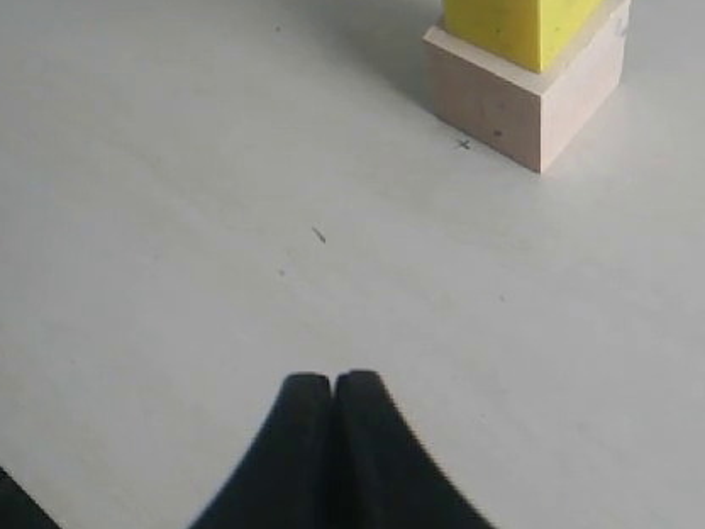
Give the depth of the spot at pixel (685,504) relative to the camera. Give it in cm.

41.2 centimeters

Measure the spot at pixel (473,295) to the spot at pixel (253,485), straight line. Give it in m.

0.396 meters

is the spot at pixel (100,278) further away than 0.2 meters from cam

Yes

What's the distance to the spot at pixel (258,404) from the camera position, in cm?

47.3 centimeters

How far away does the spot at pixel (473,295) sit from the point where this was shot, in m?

0.475 meters

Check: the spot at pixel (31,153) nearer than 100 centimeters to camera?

Yes

